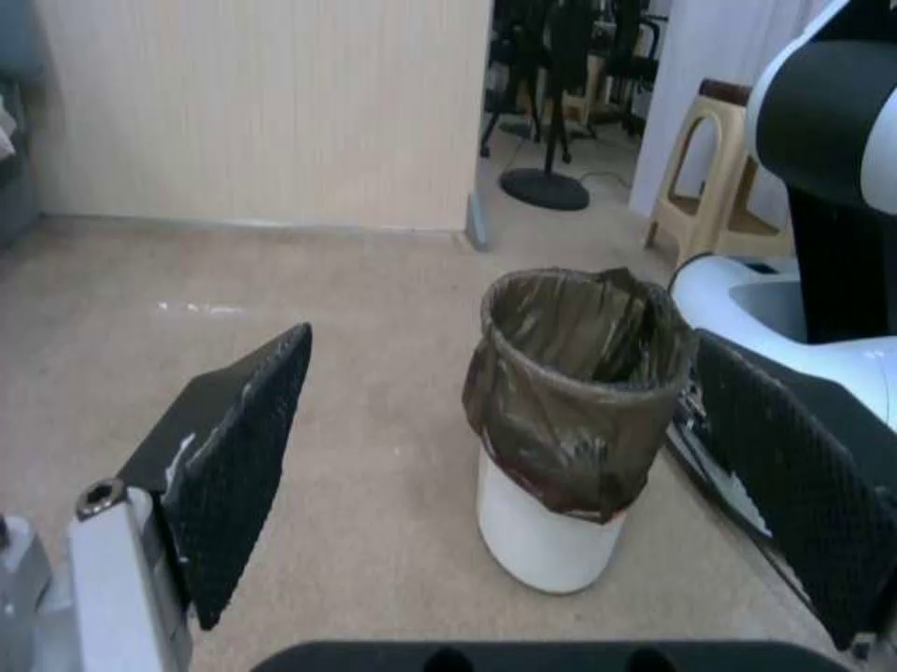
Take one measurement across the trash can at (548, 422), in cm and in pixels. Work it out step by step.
Real size: about 22.7 cm
Edges: (463, 404), (659, 446)
Size in pixels = sqrt((659 - 463)^2 + (446 - 404)^2) = 200 px
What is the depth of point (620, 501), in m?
0.487
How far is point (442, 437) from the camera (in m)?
0.779
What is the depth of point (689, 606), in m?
0.574
